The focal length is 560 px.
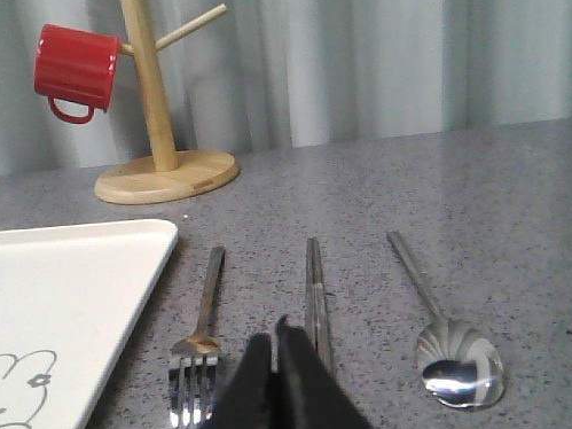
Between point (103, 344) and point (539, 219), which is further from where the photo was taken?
point (539, 219)

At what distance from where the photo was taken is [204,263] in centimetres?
39.8

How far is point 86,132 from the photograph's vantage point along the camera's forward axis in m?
0.68

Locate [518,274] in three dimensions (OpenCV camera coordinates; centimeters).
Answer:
(13.8, 3.6, 34.1)

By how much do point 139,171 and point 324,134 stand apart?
0.22 m

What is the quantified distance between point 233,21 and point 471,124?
299 millimetres

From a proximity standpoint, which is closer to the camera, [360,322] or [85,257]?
[360,322]

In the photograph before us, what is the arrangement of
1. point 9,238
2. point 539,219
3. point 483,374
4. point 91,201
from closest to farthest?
1. point 483,374
2. point 539,219
3. point 9,238
4. point 91,201

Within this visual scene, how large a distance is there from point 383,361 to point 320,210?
0.21 m

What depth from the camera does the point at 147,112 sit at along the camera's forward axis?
1.854 feet

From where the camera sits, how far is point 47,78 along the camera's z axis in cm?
50.3

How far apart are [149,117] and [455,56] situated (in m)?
0.34

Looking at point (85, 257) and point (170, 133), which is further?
point (170, 133)

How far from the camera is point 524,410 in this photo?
238 millimetres

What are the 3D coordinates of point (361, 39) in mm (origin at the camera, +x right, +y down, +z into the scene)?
(84, -194, 634)

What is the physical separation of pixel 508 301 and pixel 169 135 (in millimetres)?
380

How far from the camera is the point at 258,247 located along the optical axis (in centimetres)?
41.4

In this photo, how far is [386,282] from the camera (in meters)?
0.35

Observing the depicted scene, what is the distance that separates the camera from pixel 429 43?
626 millimetres

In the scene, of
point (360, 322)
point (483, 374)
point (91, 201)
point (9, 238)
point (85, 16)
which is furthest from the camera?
point (85, 16)

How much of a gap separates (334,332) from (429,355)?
5.2 cm

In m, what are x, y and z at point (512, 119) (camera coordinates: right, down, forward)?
(0.261, -0.109, 0.663)

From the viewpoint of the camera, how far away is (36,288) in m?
0.38
